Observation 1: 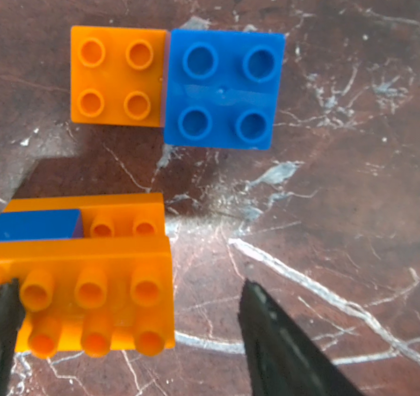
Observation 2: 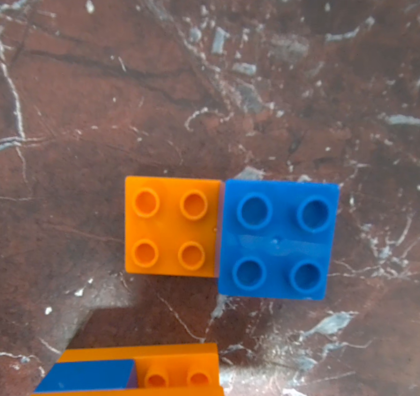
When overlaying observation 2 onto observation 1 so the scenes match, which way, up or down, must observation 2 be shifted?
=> up
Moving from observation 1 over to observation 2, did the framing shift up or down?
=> up
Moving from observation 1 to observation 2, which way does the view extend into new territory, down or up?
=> up
